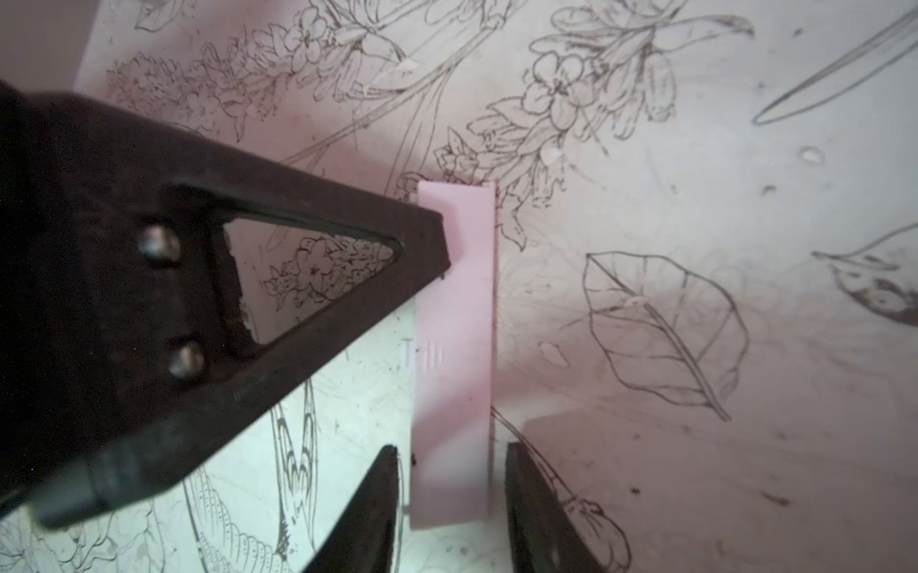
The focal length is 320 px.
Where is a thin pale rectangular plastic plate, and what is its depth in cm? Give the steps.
Location: (454, 348)
Opposite edges: (416, 354), (494, 356)
Span in pixels = √((494 - 416)² + (356 - 354)²) = 78 px
Physical span ≈ 2.4 cm
Distance from the camera = focal length · physical span / span in pixels = 320 · 2.4 / 78 = 9.8 cm
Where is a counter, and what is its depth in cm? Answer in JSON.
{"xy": [694, 148], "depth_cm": 8.5}
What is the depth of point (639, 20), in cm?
9.0
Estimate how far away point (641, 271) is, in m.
0.09
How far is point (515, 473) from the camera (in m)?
0.08
